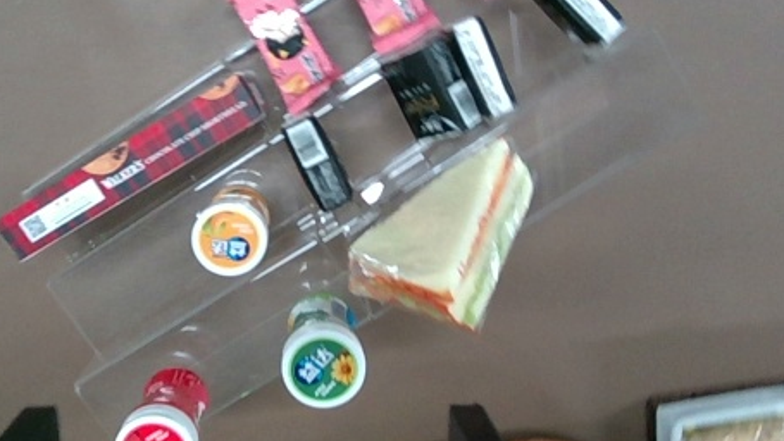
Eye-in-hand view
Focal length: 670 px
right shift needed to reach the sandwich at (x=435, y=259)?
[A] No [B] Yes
B
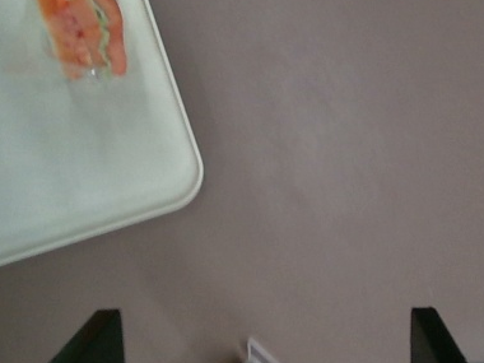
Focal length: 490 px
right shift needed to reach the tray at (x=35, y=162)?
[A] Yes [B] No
B
